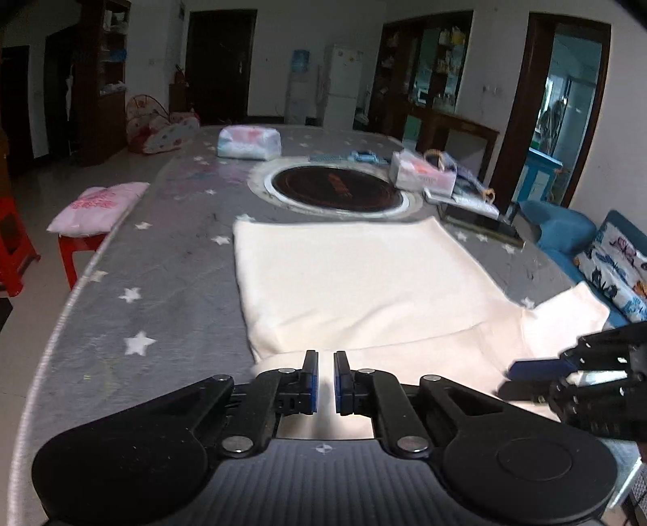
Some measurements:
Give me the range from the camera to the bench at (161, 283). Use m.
0.262

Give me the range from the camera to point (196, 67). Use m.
3.331

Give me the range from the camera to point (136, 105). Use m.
2.798

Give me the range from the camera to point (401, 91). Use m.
3.774

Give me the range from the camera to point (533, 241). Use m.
1.150

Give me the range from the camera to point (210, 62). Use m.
3.351

